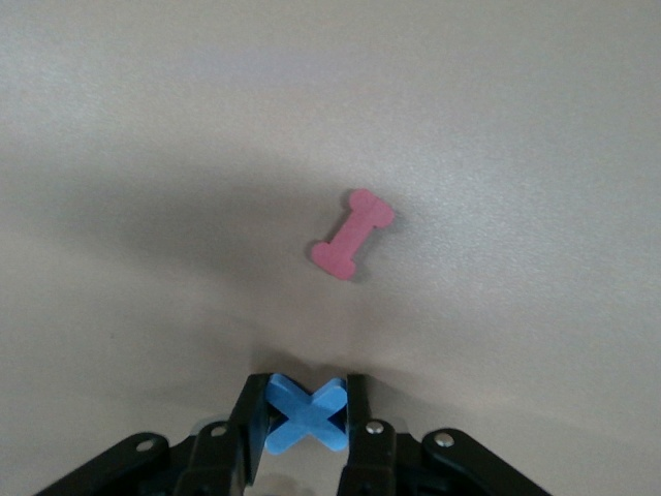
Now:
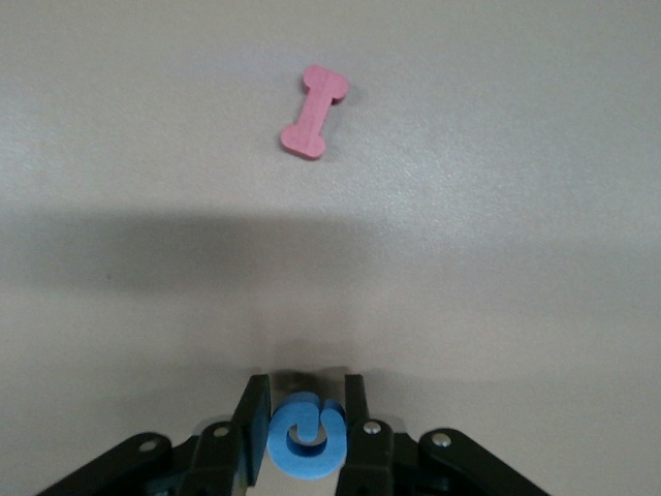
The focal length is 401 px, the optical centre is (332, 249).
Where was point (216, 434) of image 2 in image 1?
on the gripper
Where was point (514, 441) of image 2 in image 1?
out of view
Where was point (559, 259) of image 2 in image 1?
[568, 434]
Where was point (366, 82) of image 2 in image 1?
[412, 212]
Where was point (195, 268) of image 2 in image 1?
[199, 352]
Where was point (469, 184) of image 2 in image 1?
[493, 337]
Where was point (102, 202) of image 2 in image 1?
[125, 268]
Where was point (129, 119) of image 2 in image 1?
[169, 195]
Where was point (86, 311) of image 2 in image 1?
[85, 367]
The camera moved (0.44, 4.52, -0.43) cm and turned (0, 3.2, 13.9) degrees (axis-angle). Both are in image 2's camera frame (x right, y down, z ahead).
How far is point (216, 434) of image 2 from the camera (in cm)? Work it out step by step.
Same point in image 1: it moves with the camera, so can't triangulate
Estimated depth ≈ 11.4 cm
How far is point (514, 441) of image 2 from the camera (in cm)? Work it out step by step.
Same point in image 1: out of view, so can't triangulate
Estimated depth ≈ 17.2 cm
